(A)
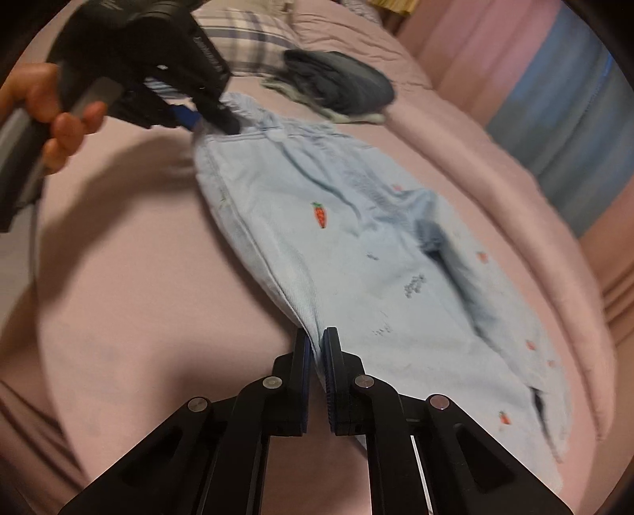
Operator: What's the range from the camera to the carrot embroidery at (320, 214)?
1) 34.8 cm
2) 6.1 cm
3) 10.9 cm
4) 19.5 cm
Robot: 4) 19.5 cm
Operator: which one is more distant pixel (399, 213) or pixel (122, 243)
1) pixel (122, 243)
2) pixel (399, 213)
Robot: 2) pixel (399, 213)
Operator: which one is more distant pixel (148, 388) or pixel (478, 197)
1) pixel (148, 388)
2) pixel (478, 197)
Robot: 2) pixel (478, 197)
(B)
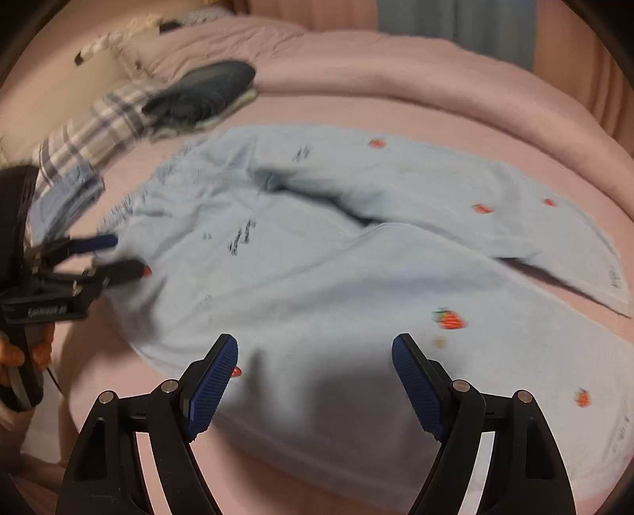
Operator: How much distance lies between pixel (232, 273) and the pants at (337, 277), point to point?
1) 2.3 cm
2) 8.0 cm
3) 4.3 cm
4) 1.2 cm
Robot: 2) 8.0 cm
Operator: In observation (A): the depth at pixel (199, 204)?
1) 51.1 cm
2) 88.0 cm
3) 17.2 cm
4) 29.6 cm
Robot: 3) 17.2 cm
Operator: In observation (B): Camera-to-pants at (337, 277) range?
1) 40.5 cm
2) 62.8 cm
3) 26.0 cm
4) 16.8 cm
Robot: 4) 16.8 cm
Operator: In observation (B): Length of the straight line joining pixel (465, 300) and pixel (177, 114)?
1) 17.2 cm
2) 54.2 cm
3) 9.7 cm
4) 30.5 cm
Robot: 2) 54.2 cm
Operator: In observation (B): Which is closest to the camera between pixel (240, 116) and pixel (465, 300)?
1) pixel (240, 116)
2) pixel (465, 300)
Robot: 2) pixel (465, 300)
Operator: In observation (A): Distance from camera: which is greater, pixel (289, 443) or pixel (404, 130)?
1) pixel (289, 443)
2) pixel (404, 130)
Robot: 2) pixel (404, 130)
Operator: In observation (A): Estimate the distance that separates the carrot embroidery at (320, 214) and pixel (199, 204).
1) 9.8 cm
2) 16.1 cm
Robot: 1) 9.8 cm
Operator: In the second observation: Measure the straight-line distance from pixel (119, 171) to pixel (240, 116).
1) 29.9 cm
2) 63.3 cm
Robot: 1) 29.9 cm
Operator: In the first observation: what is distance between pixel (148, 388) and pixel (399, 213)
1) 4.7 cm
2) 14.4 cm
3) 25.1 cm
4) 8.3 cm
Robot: 3) 25.1 cm
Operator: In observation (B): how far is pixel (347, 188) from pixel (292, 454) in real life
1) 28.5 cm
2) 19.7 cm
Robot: 2) 19.7 cm
